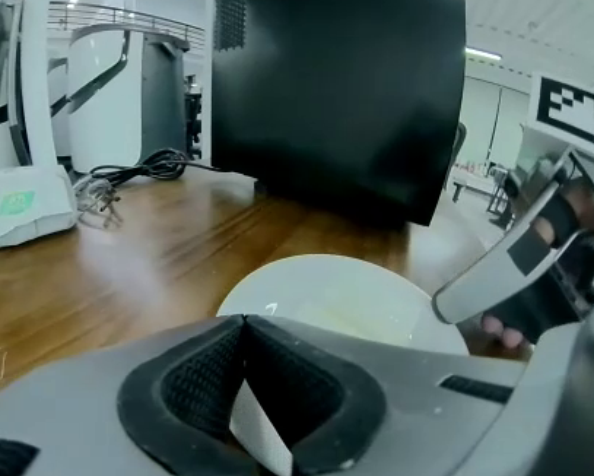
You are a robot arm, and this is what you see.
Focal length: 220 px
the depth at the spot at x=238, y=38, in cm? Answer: 24.4cm
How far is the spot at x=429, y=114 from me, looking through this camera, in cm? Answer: 21.6cm
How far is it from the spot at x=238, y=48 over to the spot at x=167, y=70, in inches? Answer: 50.7in
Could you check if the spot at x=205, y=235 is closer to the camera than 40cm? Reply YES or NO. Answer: YES
